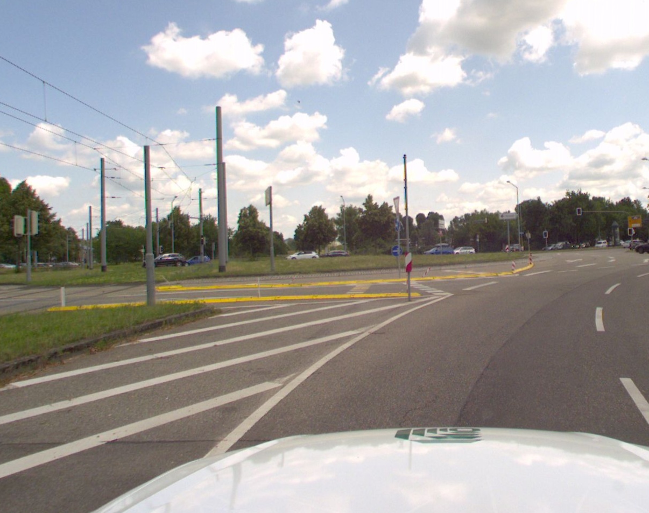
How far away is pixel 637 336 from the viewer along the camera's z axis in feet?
24.3

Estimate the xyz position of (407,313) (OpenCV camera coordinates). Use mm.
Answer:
(1851, 1188, 11084)

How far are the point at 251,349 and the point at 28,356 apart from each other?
2.66 m

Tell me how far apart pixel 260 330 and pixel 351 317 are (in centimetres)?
196

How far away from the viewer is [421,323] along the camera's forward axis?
9.68 meters

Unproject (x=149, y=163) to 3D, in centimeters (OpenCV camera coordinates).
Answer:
(-358, -200, 1221)

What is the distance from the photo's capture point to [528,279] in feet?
59.3

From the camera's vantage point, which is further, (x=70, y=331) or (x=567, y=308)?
(x=567, y=308)

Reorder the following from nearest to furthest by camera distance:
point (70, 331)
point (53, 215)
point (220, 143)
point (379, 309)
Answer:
point (70, 331) < point (379, 309) < point (220, 143) < point (53, 215)

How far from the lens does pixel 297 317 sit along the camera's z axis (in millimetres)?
11017

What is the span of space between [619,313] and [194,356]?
7913 mm

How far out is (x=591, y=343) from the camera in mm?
7131

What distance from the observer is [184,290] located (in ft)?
64.7

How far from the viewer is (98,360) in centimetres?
782

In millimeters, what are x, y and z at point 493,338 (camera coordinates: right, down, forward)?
(2652, 1267, 7793)

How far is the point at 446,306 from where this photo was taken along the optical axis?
11.9m

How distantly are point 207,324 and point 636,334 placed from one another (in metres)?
7.77

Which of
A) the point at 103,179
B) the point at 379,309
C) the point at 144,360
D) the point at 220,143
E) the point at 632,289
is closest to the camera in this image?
the point at 144,360

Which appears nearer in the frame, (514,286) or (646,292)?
(646,292)

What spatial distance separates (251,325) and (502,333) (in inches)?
184

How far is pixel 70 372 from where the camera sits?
23.3 ft

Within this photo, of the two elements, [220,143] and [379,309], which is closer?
[379,309]

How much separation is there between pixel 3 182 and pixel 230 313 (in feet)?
252
